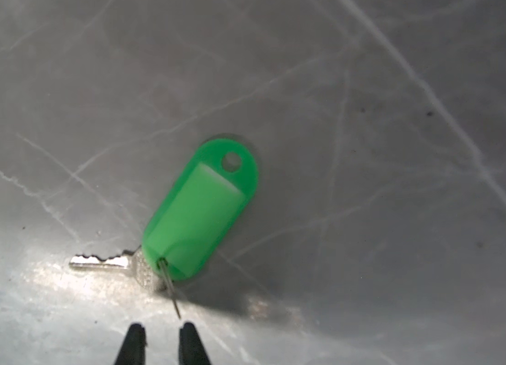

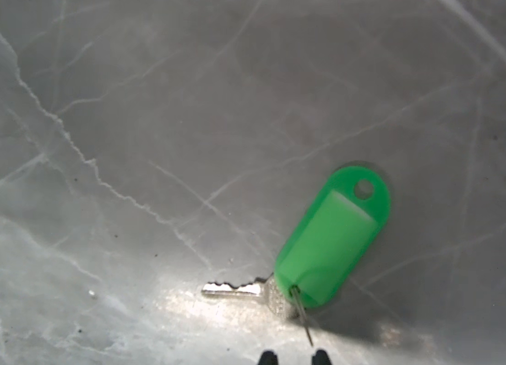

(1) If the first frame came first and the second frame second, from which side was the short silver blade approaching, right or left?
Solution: left
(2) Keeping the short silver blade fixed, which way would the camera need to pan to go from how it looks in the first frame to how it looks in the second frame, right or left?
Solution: left
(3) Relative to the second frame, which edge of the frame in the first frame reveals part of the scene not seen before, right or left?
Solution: right
